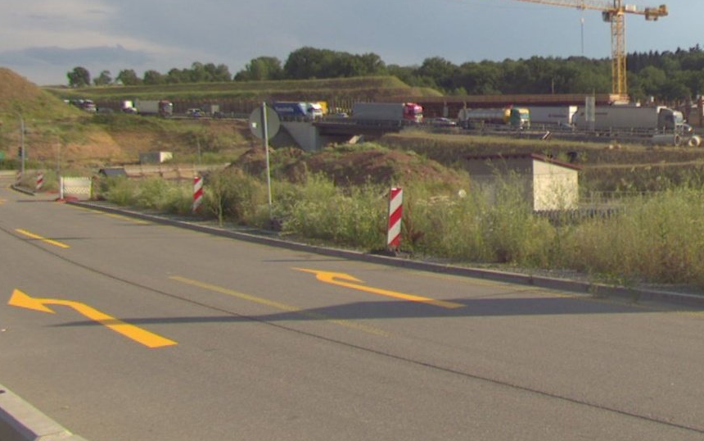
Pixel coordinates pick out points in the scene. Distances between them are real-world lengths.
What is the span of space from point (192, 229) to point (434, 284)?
1216cm

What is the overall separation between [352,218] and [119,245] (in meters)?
5.36

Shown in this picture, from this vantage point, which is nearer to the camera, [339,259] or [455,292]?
[455,292]

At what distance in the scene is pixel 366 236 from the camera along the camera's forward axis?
52.7 ft

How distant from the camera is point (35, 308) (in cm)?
1033

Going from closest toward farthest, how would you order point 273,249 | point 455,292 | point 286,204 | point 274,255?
point 455,292
point 274,255
point 273,249
point 286,204

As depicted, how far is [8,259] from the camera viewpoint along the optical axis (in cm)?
1661

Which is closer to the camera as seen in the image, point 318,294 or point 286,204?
point 318,294

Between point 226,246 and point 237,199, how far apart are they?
18.5ft

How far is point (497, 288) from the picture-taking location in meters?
10.9

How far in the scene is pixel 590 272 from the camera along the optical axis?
11455 mm

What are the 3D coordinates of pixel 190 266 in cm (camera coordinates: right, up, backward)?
(-262, -74, -1454)

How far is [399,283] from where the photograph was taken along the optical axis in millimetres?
11909

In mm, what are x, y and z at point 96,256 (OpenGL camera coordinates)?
(-4724, -641, -16761)

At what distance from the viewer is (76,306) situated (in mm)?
10622

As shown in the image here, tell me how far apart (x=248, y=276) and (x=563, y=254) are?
4917 mm

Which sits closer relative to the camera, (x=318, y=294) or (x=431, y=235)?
(x=318, y=294)

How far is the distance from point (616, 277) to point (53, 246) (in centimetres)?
1298

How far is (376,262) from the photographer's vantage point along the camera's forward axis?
1423 cm

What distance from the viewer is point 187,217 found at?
87.3ft

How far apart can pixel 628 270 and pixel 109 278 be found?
7.73m

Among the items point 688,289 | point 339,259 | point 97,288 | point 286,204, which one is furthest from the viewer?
point 286,204

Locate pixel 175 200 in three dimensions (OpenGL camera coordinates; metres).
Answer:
(-5.86, 0.71, -29.58)
